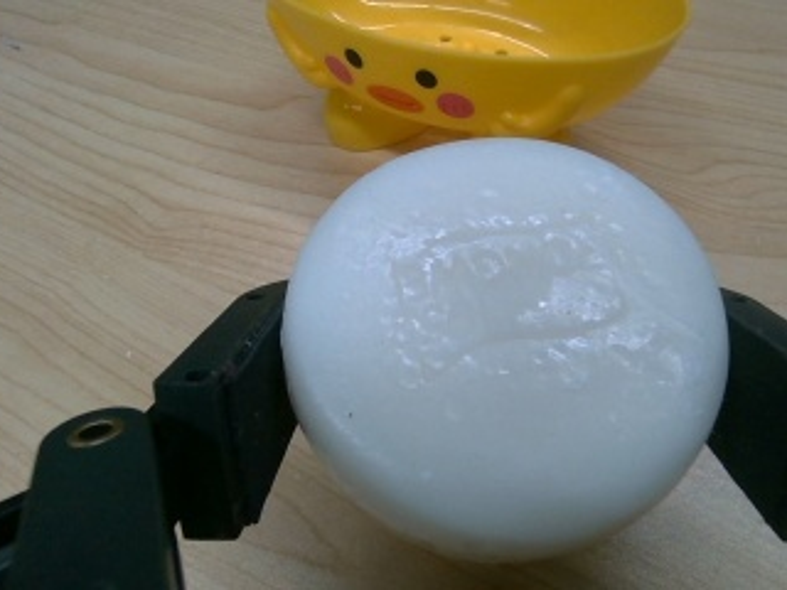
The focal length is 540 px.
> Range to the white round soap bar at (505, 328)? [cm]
Approximately 7.1 centimetres.
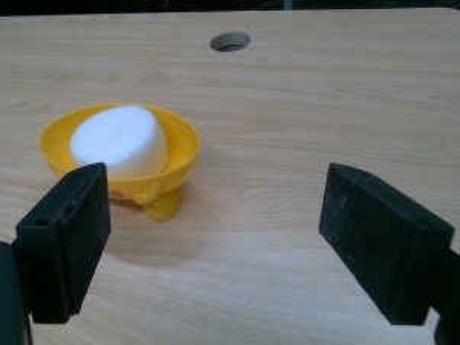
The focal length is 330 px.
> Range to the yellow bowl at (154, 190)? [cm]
Approximately 21.4 centimetres.
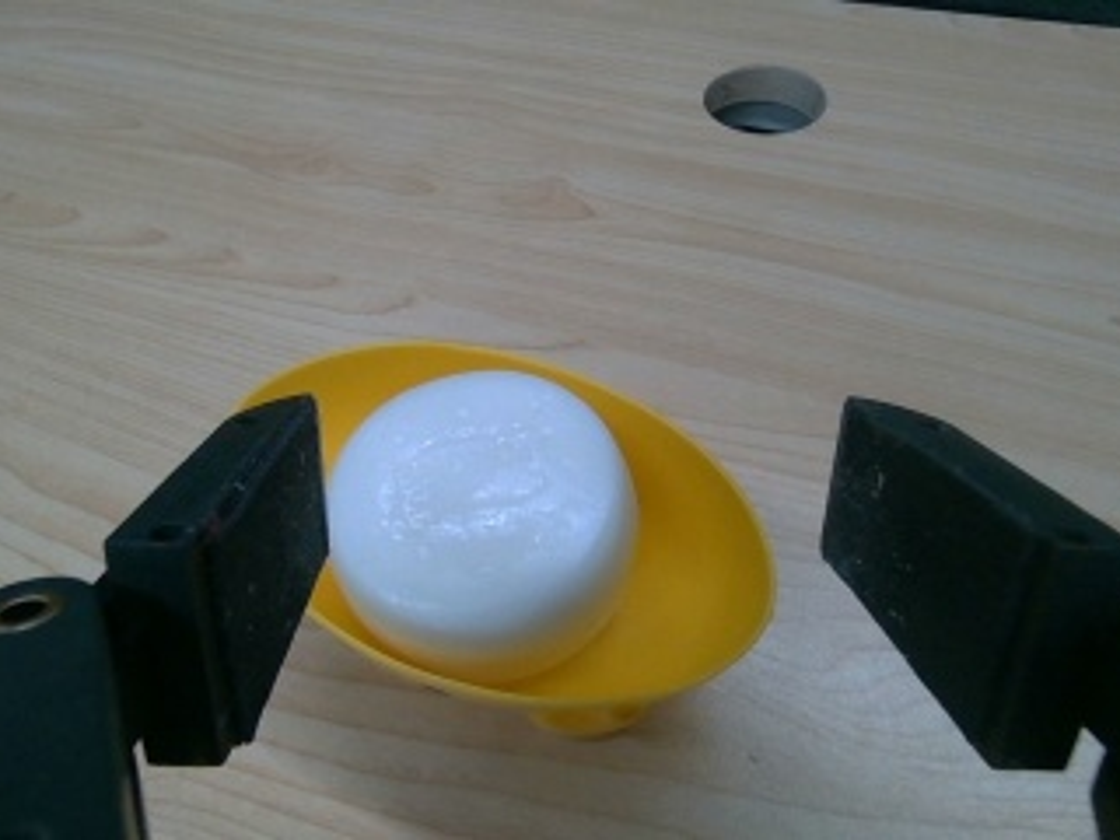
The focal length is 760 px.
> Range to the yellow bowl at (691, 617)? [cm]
Approximately 15.6 centimetres.
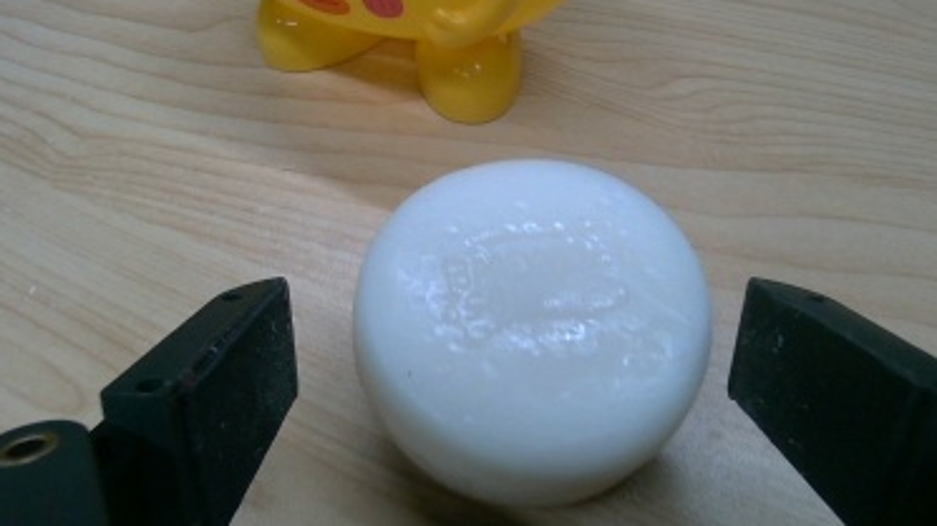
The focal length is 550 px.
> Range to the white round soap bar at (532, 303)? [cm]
Approximately 9.2 centimetres.
